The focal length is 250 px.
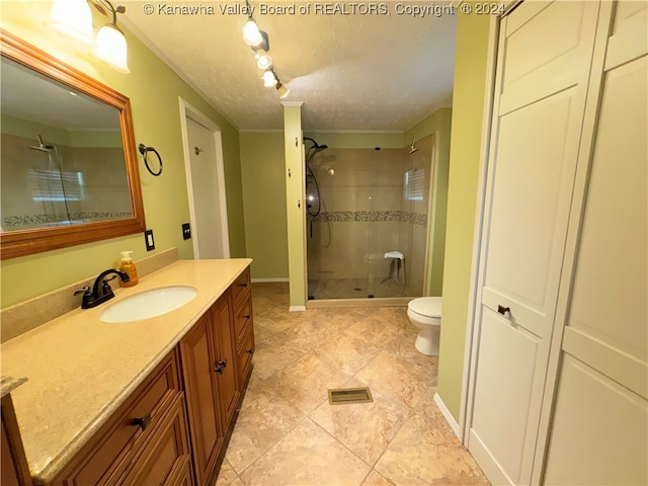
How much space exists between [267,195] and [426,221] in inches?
87.0

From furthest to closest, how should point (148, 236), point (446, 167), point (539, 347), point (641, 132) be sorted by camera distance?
1. point (446, 167)
2. point (148, 236)
3. point (539, 347)
4. point (641, 132)

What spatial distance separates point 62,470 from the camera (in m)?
0.49

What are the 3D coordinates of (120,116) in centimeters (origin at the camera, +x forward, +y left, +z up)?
(133, 108, 67)

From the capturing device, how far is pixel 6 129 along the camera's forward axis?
0.84m

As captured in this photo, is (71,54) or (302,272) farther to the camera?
(302,272)

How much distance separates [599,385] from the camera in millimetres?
734

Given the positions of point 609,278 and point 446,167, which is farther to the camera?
point 446,167

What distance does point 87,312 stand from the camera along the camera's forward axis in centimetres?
104

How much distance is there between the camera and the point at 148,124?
1558 mm

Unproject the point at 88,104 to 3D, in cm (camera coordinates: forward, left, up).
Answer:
(117, 110, 64)

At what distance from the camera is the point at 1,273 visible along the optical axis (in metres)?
0.84

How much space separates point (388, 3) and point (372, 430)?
2.30 meters

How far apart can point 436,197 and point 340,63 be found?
1726 mm

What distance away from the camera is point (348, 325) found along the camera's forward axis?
2607 millimetres

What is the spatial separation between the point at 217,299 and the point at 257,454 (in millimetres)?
855

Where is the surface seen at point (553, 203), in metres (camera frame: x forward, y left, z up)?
(0.84, -0.76, 0.13)

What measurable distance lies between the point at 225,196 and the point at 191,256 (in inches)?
41.8

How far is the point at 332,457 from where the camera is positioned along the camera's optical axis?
4.25 feet

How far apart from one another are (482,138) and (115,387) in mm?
1533

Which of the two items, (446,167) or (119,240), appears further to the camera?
(446,167)

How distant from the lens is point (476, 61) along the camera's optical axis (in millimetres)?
1128

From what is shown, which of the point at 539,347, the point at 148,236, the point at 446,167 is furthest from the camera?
the point at 446,167
